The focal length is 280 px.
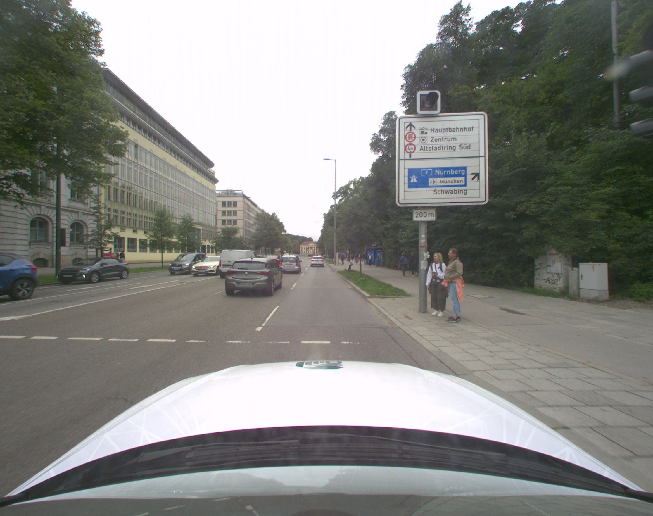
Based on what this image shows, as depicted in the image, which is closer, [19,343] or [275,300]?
[19,343]

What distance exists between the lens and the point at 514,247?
12.4m

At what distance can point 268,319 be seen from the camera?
273 inches

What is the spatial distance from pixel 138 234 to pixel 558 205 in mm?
45248

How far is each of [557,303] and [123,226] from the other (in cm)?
4339

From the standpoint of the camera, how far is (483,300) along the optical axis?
9596 millimetres

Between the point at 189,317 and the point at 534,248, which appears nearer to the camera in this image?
the point at 189,317

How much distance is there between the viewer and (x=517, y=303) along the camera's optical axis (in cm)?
877

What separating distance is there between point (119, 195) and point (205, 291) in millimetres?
33025

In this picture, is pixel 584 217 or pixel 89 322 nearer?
pixel 89 322

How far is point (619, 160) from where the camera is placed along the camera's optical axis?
9839 millimetres

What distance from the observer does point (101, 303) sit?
8230 mm

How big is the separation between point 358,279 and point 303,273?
8.15 metres

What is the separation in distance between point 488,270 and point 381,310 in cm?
777

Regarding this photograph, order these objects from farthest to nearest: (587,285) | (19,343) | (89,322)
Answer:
(587,285) > (89,322) > (19,343)

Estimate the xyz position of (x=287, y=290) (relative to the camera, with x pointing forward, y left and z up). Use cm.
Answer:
(1244, 175, -142)

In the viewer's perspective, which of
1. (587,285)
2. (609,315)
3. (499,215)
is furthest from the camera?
(499,215)

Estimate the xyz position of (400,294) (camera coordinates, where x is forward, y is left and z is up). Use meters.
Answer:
(10.82, -2.75, -1.36)

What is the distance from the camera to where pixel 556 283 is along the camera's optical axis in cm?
1076

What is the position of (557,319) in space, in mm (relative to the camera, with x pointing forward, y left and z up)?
(6860, -5350, -1405)

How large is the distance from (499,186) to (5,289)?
18179 millimetres

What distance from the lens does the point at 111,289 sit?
12100 millimetres

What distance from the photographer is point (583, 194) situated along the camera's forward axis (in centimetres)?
1043
